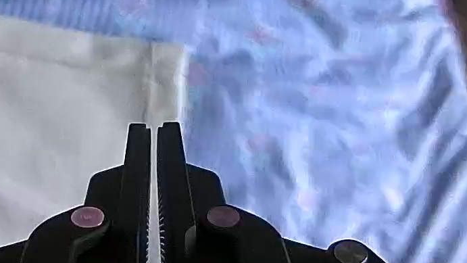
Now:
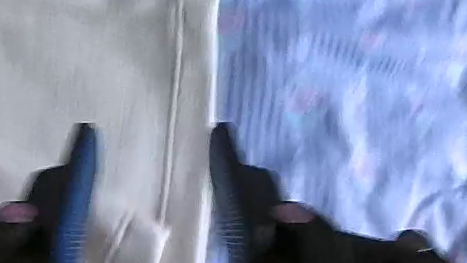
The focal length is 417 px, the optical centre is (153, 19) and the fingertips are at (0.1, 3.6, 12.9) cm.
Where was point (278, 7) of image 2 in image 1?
[236, 62]
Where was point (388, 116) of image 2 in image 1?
[328, 157]
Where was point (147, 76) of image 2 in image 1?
[123, 119]
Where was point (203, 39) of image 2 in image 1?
[172, 89]
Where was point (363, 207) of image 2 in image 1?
[305, 233]
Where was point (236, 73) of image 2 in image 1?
[197, 119]
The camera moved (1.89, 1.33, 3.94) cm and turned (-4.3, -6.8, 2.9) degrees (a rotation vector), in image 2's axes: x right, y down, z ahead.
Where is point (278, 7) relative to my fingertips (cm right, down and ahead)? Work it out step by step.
In image 1: (236, 62)
Lens distortion: too large to triangulate
Estimated depth ≈ 25.2 cm
Right of the camera ≈ 7.8 cm
Down from the camera ≈ -0.8 cm
Offset = (right, down, depth) - fingertips = (7.8, -0.8, 25.2) - (0.1, 3.6, 12.9) = (7.7, -4.4, 12.3) cm
Between the fingers? no
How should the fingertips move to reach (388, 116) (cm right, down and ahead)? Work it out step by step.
In image 1: (328, 157)
Lens distortion: too large to triangulate
Estimated depth ≈ 24.1 cm
Right of the camera ≈ 15.7 cm
Down from the camera ≈ 6.5 cm
Offset = (right, down, depth) - fingertips = (15.7, 6.5, 24.1) - (0.1, 3.6, 12.9) = (15.6, 2.9, 11.2) cm
Between the fingers? no
